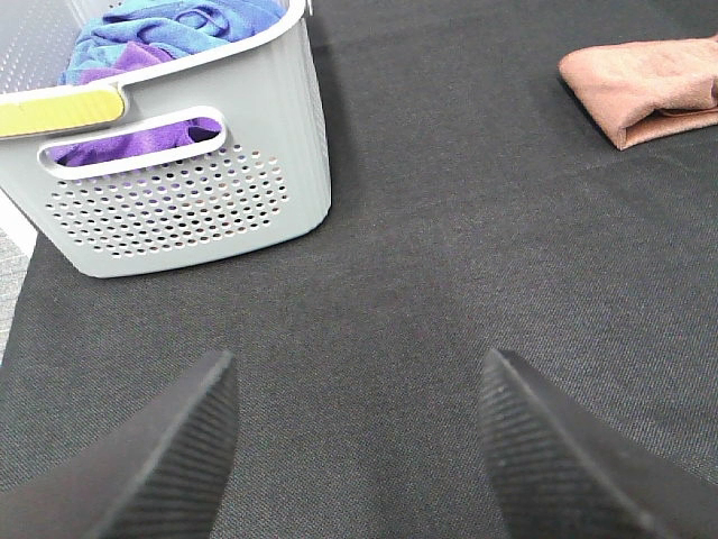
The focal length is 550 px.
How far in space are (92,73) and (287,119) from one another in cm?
24.1

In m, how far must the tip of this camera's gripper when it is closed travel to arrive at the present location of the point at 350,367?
0.286

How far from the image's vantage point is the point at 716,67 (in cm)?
54.7

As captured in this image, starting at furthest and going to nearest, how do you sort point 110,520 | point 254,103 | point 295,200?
point 295,200 > point 254,103 > point 110,520

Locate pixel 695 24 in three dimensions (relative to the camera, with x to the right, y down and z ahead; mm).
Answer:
(372, -243, 614)

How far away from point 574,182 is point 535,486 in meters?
0.439

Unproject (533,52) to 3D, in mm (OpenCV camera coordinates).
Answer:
(196, -214, 621)

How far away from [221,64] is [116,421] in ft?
0.847

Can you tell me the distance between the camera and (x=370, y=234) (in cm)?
48.1

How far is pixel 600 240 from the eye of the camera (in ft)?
1.463

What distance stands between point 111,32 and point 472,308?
45.8cm

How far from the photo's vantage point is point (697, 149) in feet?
1.621

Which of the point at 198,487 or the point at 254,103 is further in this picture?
the point at 254,103

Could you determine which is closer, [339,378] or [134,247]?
[339,378]

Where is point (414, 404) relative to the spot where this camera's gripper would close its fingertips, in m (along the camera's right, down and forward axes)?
(0.039, 0.077, 0.256)

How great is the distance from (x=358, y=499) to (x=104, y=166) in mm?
274

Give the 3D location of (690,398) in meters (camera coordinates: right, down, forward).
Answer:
(0.214, 0.098, 0.359)

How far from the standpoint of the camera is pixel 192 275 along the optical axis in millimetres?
475

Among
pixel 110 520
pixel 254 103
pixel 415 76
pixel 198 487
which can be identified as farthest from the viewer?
pixel 415 76

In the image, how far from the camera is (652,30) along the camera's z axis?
617 millimetres

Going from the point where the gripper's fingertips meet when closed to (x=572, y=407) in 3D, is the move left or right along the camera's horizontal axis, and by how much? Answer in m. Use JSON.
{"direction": "right", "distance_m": 0.036}

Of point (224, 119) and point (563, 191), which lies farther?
point (563, 191)

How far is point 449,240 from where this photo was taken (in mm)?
465

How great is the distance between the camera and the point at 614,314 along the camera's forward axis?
1.321ft

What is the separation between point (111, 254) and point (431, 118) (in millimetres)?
330

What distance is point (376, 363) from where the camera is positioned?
1.315ft

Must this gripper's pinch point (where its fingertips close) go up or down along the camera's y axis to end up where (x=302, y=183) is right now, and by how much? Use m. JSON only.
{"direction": "up", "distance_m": 0.080}
